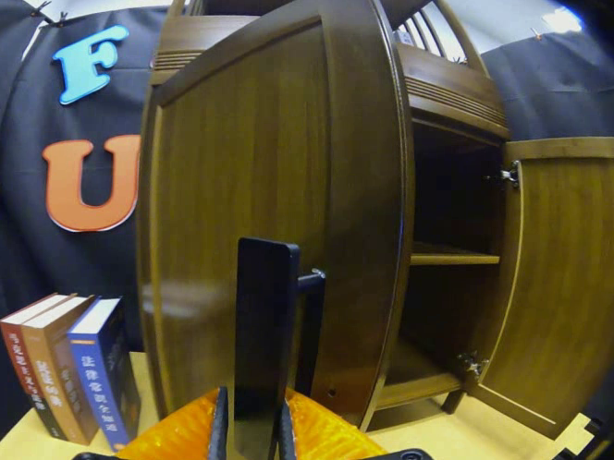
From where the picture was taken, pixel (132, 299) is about six hundred fifty-two millimetres away.
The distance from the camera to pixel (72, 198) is five hundred ninety-three millimetres.
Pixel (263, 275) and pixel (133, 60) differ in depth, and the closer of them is pixel (263, 275).
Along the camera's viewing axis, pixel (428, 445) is three hundred fifty-seven millimetres out.
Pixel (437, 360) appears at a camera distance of five hundred thirty millimetres.
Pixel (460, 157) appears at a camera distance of five hundred ten millimetres.
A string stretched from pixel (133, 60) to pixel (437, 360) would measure one thousand one hundred ninety-two millimetres.
